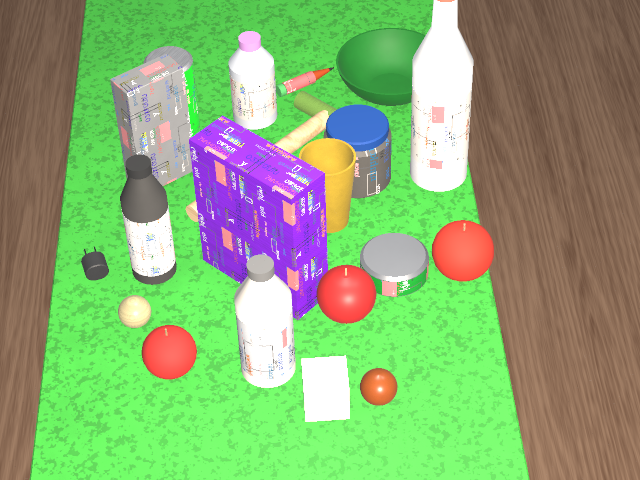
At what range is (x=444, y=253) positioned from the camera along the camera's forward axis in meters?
1.707

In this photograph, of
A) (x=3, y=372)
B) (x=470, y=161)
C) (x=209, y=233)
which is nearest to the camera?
(x=209, y=233)

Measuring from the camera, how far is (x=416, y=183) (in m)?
1.876

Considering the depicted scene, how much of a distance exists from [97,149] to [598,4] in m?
1.961

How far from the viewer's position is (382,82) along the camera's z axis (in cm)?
203.0

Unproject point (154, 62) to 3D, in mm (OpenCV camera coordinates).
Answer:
(-211, -226, 1798)

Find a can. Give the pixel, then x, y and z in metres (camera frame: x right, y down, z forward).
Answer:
(395, 263), at (0.092, 0.029, 1.723)

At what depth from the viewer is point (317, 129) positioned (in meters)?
1.937

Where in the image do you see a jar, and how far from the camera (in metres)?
(366, 145), 1.796 metres

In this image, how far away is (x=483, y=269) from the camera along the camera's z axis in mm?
1715

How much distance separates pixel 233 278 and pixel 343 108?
274 millimetres

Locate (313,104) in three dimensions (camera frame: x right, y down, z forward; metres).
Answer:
(-0.009, -0.189, 1.965)

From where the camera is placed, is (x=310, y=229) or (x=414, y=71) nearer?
(x=310, y=229)

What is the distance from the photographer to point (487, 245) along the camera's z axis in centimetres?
170.9

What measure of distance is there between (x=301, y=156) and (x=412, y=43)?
37.1 cm

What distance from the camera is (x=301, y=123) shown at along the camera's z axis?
197.5 cm

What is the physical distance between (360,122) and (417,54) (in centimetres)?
12.5

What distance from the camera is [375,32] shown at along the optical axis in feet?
6.705

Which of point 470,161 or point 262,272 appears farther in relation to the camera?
point 470,161
